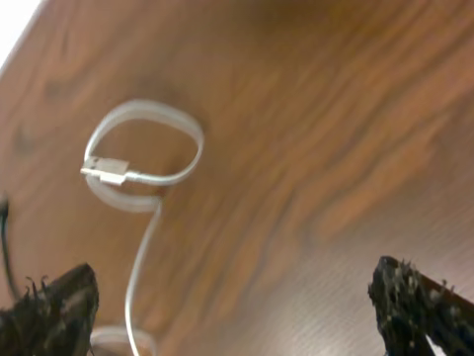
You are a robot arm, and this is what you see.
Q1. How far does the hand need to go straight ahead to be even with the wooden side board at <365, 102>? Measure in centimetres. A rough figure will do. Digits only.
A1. 15

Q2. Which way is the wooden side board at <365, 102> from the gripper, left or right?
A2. right

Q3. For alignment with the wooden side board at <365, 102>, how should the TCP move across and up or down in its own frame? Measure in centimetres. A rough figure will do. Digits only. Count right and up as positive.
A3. 9, 3

